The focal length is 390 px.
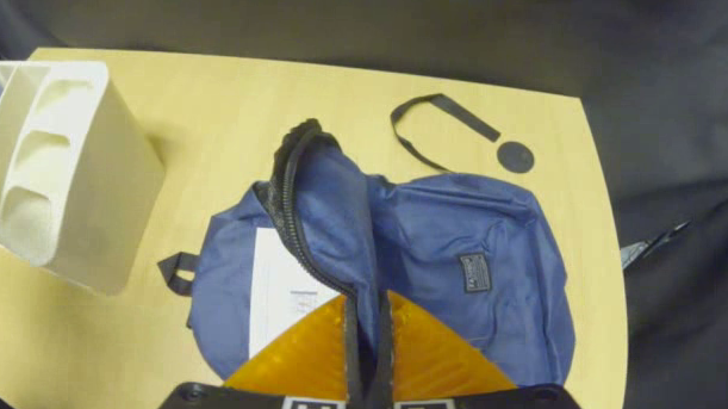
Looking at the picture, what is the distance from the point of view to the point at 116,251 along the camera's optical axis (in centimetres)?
37.5

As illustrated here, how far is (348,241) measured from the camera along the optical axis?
147 mm

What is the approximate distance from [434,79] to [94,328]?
642mm

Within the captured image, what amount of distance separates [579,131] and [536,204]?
0.743ft

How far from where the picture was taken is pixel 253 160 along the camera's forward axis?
1.662 ft

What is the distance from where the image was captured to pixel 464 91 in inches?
23.07

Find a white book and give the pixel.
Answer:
[284, 291]

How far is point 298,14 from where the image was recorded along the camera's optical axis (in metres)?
0.506

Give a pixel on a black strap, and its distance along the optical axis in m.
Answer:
(471, 118), 0.555 m

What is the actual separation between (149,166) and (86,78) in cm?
15.4

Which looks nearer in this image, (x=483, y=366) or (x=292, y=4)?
(x=483, y=366)

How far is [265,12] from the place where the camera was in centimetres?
51.1

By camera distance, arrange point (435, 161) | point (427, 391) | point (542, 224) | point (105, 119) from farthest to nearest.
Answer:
point (435, 161)
point (542, 224)
point (105, 119)
point (427, 391)

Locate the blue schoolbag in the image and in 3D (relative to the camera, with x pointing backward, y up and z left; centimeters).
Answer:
[445,255], at (-40.8, -6.2, -8.6)

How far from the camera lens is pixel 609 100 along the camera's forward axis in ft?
1.714

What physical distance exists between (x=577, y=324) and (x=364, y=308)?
381mm

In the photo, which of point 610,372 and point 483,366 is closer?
point 483,366

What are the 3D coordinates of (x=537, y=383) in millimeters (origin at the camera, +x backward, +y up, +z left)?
(-317, -201, -165)

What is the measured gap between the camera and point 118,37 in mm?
617

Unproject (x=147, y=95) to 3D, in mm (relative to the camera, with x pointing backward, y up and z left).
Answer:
(-574, 200, 373)
